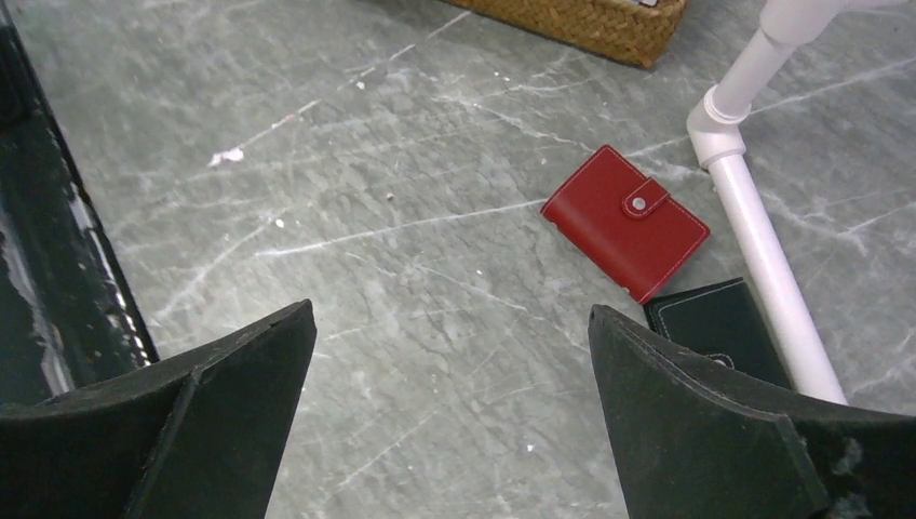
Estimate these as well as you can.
Q1. To slide the wicker basket seen at (x=621, y=29) toward the centre of the photo, which side of it should you push on, left or right?
A1. Right

Q2. The black wallet seen at (x=708, y=318) sits toward which compass direction, east or west, if this photo was taken with the camera level and looking south?
A2. West

